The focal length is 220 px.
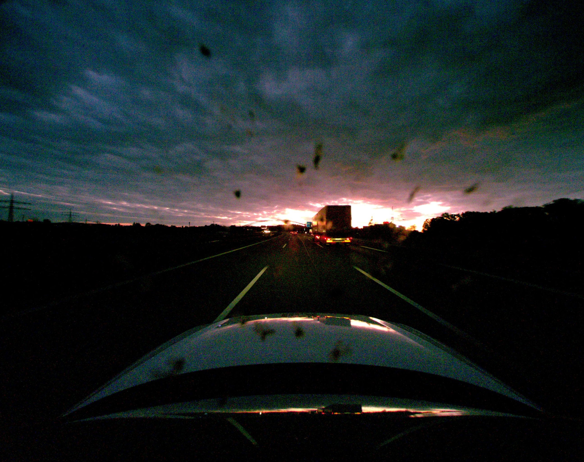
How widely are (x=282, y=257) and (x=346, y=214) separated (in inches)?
386

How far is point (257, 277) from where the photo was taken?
7061mm

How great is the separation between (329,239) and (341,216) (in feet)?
7.83

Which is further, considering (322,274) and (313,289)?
(322,274)

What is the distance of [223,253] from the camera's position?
49.4ft

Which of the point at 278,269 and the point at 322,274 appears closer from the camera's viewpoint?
the point at 322,274

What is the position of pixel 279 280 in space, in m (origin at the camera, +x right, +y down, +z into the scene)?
(-0.52, 1.53, 6.70)

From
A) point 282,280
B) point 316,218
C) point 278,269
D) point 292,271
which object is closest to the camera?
point 282,280

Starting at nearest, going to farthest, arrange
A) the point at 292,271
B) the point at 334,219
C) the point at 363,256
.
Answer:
the point at 292,271 → the point at 363,256 → the point at 334,219

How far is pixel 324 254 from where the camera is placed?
14.0 m

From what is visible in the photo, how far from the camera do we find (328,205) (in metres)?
20.1

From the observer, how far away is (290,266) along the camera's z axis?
9.33 metres

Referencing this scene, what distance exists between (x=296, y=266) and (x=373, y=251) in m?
8.03

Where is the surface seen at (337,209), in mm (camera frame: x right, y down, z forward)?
(3827, -1866, 20118)

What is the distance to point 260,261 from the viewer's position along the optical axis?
1096 centimetres

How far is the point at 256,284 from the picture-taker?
20.1 feet

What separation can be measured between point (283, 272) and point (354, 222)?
13669mm

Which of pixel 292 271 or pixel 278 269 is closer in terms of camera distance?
pixel 292 271

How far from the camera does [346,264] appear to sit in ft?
31.4

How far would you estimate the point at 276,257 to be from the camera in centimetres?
1238

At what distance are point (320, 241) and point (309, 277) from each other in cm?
1961

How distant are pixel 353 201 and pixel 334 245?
470cm

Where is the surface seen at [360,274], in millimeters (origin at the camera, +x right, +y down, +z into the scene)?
(2172, 1477, 7322)
